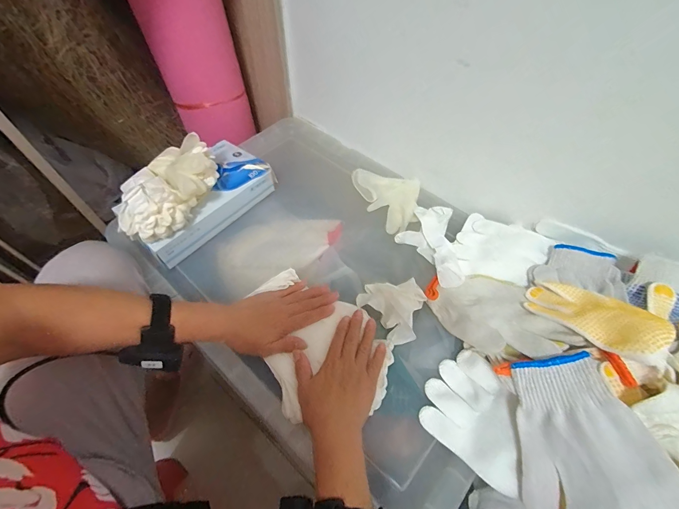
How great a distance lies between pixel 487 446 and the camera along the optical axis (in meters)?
0.379

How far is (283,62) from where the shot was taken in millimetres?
717

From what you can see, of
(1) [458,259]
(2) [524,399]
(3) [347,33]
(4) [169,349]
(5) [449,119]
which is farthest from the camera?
(5) [449,119]

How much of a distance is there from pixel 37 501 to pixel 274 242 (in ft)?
1.571

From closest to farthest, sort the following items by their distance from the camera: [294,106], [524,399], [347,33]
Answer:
1. [524,399]
2. [347,33]
3. [294,106]

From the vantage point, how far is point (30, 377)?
1.289 feet

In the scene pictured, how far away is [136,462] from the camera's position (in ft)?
1.494

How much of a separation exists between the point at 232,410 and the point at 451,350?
57.1cm

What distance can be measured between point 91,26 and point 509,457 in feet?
3.100

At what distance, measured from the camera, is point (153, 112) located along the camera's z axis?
2.522ft

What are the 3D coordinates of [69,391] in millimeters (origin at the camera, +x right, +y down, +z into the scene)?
(-350, 178, 419)

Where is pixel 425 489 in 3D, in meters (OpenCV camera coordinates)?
(0.104, 0.284, 0.389)

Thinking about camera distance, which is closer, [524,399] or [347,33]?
[524,399]

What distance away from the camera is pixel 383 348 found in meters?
0.452

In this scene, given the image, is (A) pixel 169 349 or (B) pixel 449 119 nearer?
(A) pixel 169 349

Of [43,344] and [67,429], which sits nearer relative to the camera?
[43,344]

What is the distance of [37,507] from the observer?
0.810ft

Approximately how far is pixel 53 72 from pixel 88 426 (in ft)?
2.051

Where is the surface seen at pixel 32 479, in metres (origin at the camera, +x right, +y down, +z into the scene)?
(-0.246, 0.181, 0.258)

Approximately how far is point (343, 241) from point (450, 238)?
20.2 cm

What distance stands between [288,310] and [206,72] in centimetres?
56.6

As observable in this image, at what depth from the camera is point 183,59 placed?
66.8 cm

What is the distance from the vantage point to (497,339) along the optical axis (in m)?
0.407
